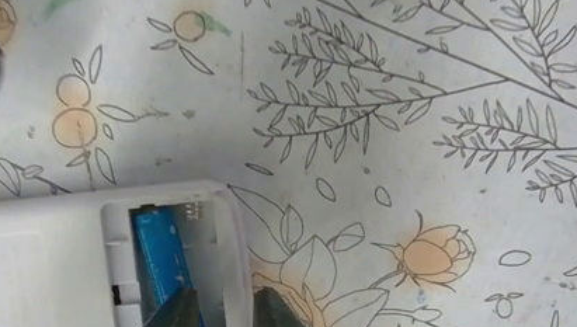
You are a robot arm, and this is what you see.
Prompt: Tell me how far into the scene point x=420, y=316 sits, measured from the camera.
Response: The camera is 17 centimetres from point x=420, y=316.

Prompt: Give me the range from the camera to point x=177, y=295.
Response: It's about 13 centimetres away.

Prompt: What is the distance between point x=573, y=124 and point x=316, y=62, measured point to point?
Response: Roughly 7 centimetres.

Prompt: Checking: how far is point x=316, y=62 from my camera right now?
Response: Roughly 17 centimetres from the viewpoint.

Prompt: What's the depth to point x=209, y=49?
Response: Somewhere near 17 centimetres.

